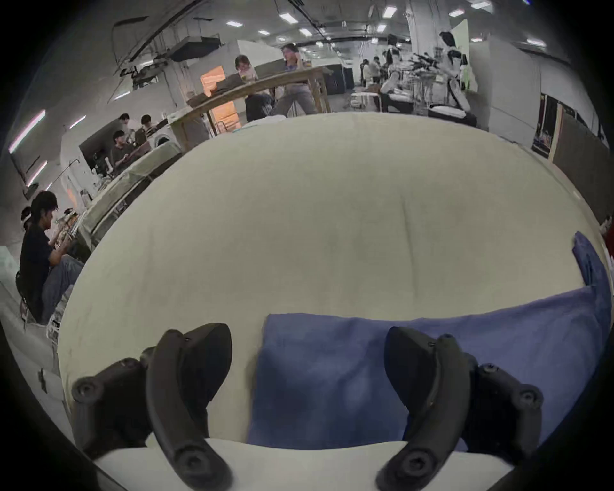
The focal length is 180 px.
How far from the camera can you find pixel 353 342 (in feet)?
0.342

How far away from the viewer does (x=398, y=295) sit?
12.3cm

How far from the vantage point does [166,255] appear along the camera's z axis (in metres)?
0.205

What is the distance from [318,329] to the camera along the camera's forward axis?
0.115 metres

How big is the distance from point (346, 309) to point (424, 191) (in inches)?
7.22

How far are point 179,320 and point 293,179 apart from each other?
23.5cm

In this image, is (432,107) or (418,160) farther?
(432,107)

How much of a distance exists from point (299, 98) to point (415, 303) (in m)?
2.413

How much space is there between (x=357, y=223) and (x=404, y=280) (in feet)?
0.243

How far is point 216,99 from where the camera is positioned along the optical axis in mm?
1142

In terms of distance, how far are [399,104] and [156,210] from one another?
3.466 m

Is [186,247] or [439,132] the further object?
[439,132]

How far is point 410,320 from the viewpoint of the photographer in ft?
0.356

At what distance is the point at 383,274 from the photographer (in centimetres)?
13.7

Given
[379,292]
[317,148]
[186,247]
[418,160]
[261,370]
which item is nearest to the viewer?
[261,370]

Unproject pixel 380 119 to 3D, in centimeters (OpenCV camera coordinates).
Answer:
(23.5, -40.7, 46.3)

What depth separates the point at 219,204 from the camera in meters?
0.259

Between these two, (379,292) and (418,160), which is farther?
(418,160)

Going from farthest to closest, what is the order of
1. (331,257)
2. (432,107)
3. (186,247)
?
(432,107)
(186,247)
(331,257)

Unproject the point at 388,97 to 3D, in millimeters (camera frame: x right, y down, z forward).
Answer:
(1322, -2439, 2133)

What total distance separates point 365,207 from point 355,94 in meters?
2.083

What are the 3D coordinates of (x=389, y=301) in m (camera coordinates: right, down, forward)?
(0.060, 0.041, 0.121)

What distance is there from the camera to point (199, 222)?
0.774 feet
